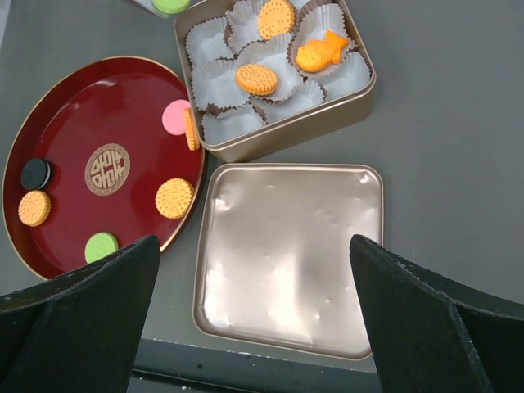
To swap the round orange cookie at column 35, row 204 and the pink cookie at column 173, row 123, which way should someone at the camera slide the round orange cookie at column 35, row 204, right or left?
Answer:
Right
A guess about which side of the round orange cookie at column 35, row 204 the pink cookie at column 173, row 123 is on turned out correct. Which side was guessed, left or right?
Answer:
Right
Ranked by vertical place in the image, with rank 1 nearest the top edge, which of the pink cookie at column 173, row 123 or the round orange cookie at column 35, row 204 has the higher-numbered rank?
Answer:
The round orange cookie
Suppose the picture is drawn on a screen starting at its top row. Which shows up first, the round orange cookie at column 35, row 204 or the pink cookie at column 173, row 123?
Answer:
The pink cookie
